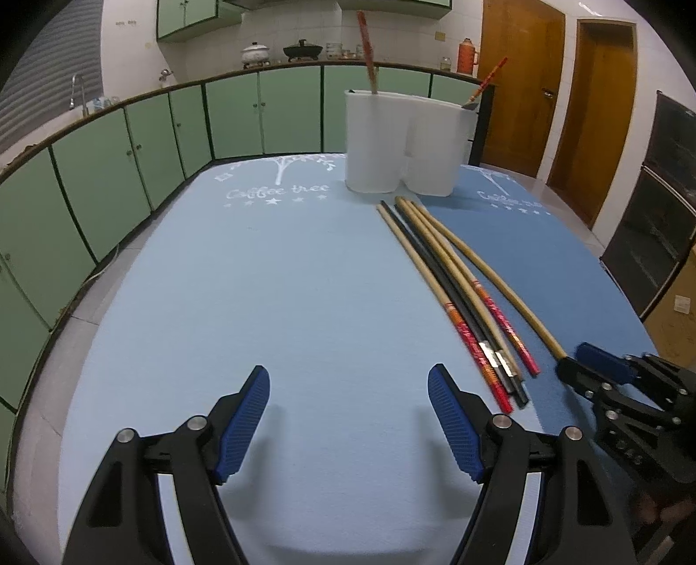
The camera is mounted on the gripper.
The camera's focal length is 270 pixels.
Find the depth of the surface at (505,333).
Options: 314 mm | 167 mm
167 mm

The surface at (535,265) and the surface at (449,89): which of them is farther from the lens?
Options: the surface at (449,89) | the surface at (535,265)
the surface at (449,89)

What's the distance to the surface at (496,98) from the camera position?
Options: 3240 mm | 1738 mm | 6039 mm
1738 mm

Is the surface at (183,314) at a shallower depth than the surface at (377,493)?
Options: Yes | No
No

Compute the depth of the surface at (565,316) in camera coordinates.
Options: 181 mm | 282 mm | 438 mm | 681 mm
181 mm

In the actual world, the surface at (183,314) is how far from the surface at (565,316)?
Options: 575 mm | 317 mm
317 mm

